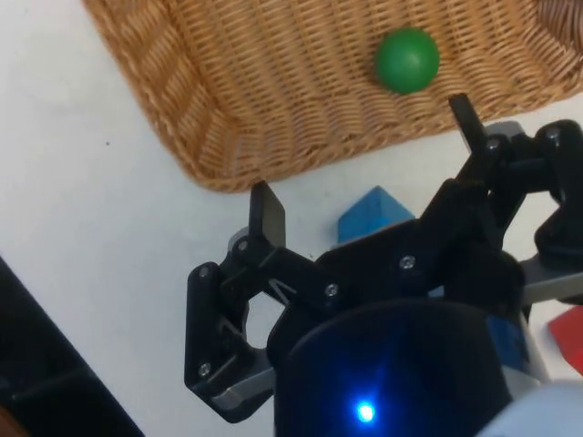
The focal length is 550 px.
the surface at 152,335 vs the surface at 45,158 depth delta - 11.2 centimeters
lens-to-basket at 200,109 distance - 41.3 centimeters
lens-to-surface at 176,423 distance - 67.0 centimeters
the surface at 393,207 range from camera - 45.6 centimeters
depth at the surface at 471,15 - 38.0 centimeters
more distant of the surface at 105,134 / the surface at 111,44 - the surface at 105,134
